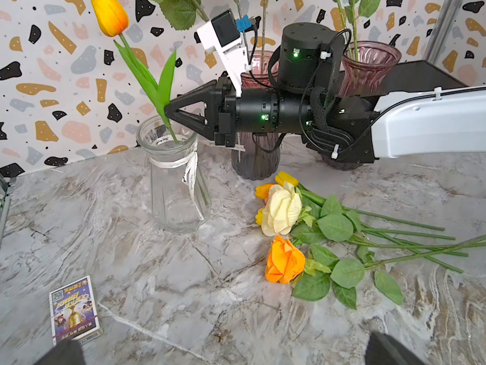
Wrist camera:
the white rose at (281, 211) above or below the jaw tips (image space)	above
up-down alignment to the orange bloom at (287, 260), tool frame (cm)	down 20.2
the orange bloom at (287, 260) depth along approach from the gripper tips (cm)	28.0
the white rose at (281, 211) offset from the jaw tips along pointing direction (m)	0.333
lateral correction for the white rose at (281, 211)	right
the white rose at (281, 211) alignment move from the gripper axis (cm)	right 8.8; down 15.5
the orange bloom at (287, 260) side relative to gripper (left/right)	right
